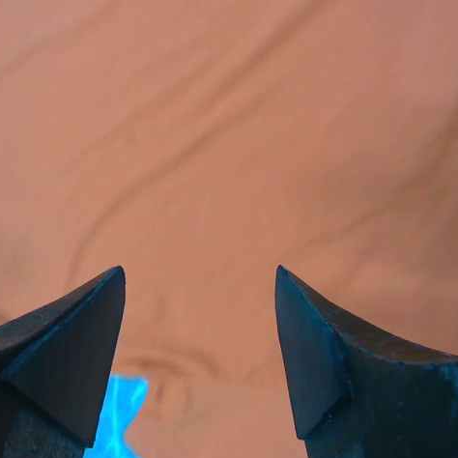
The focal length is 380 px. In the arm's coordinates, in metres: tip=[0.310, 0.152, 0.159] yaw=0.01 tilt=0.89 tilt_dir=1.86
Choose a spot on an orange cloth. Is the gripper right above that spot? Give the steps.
Orange cloth: at (196, 144)
Where the gripper would land: (269, 248)
Error right in the picture ≈ -0.058 m
Error up in the picture ≈ 0.082 m
Picture right, in the arm's axes = (cos(yaw), sin(yaw)) = (cos(0.01), sin(0.01)) = (1.000, 0.010)
Picture up, in the arm's axes = (-sin(yaw), cos(yaw)) = (-0.010, 1.000)
Move = error right · picture right + error up · picture up = -0.058 · (1.000, 0.010) + 0.082 · (-0.010, 1.000) = (-0.059, 0.081) m
New position = tip + move = (0.310, 0.152) + (-0.059, 0.081) = (0.251, 0.233) m
Distance to move = √((-0.059)² + 0.081²) = 0.100 m
Lined up (within 0.02 m)? 0.100 ≥ 0.02, so no
